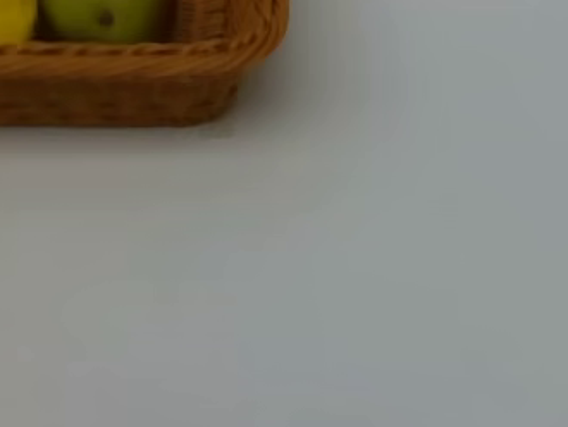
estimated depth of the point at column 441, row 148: 547 mm
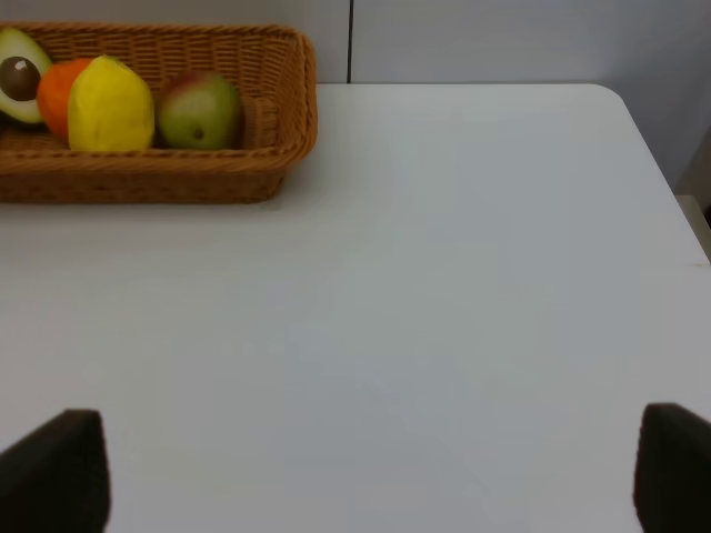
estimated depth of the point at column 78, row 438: 104 mm
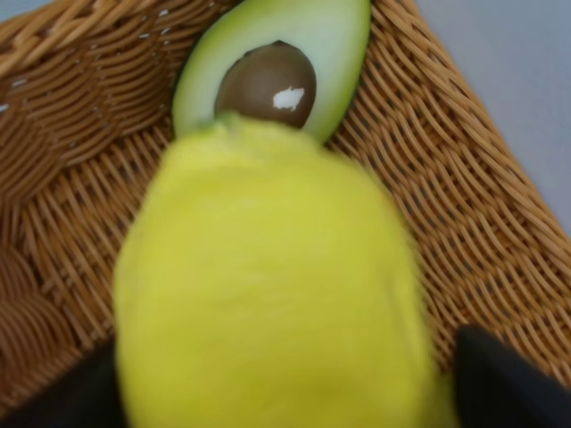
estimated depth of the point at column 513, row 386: 107 mm
